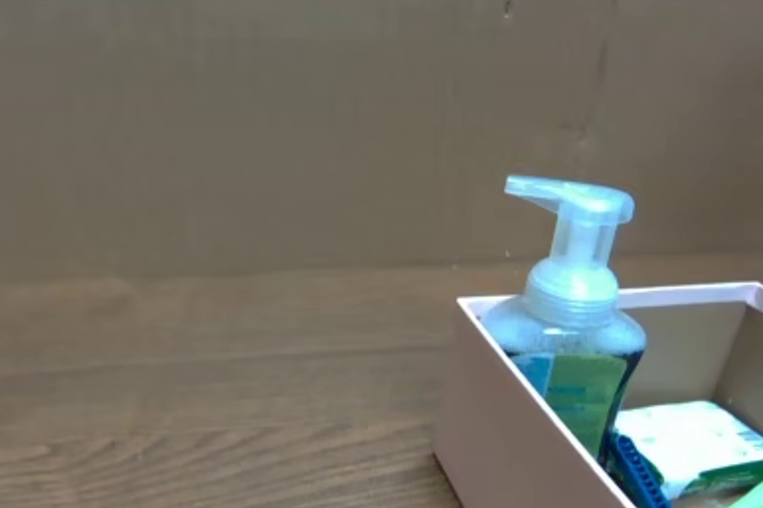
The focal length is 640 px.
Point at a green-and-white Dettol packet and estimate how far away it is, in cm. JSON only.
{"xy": [706, 453], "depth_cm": 34.9}
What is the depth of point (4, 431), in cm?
40.0
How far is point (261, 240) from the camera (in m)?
0.609
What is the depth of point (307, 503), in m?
0.350
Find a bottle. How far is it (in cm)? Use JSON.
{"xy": [574, 342], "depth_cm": 30.5}
